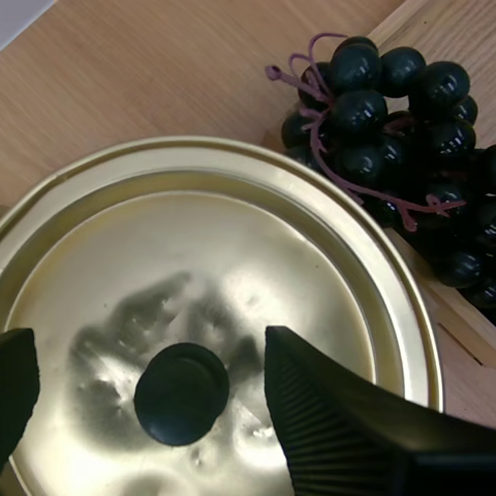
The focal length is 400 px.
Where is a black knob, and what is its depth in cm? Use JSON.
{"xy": [182, 390], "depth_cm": 10.9}
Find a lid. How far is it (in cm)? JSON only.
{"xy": [155, 245], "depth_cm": 14.4}
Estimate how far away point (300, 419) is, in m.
0.087
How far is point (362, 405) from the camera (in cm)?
6.6
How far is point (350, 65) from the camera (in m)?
0.161
